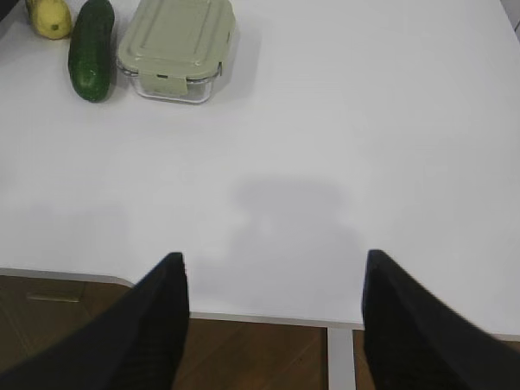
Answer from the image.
Input: Horizontally speaking, is the cucumber seen at (89,62) right of the tool tip? Answer yes or no.
Output: No.
Input: Along the gripper's pointing direction, how far is the fingertip plane from the cucumber seen at (89,62)?
Output: Approximately 13.7in.
